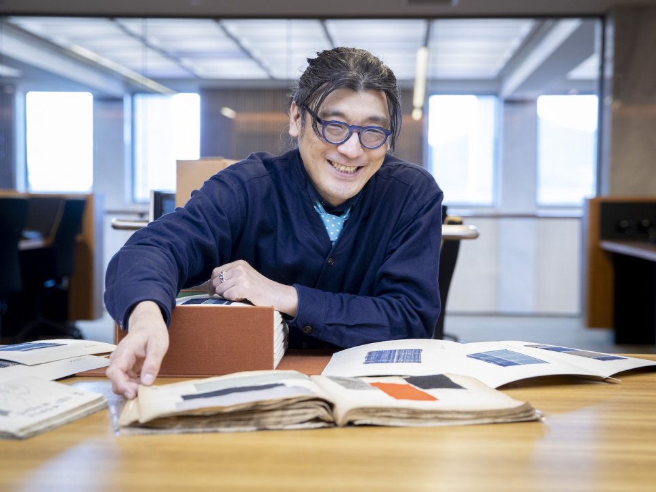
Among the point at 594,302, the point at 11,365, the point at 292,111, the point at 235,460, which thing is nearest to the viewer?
the point at 235,460

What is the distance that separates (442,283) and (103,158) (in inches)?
180

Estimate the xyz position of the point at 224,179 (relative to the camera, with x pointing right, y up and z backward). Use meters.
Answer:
(-0.21, 0.13, -1.43)

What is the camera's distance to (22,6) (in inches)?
239

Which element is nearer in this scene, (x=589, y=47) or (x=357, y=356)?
(x=357, y=356)

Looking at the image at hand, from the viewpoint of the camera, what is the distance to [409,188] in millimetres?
1469

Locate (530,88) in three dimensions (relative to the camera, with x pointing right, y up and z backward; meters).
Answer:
(1.79, 1.39, -6.19)

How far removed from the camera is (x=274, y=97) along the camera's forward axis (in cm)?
640

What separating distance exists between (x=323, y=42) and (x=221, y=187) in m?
5.31

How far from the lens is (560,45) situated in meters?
6.10

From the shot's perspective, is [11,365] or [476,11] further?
[476,11]

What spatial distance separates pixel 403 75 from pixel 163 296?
220 inches

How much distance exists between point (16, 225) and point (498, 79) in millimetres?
4196

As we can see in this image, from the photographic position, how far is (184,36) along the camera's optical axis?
629 cm

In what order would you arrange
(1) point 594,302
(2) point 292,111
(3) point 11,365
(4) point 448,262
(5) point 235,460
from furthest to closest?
(1) point 594,302 → (4) point 448,262 → (2) point 292,111 → (3) point 11,365 → (5) point 235,460

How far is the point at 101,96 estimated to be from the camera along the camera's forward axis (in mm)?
6370

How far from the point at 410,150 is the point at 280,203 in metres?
4.99

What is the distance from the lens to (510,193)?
6230 millimetres

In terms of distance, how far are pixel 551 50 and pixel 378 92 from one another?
533 cm

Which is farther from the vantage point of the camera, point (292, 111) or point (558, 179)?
point (558, 179)

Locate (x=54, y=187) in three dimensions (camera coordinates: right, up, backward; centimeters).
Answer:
(-249, 53, -640)

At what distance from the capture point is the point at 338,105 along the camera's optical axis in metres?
1.33

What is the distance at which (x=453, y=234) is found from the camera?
99.6 inches
